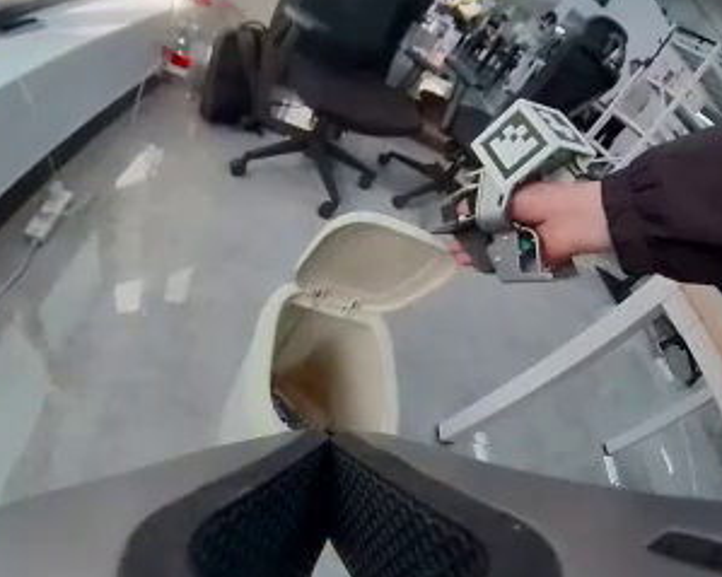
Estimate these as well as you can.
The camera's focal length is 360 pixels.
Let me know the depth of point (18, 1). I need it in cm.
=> 60.1 cm
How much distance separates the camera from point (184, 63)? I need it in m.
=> 1.201 m
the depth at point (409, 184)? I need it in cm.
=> 189.0 cm
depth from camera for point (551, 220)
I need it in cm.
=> 31.3 cm
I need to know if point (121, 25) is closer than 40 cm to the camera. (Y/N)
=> N
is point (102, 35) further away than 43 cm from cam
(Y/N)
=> Y
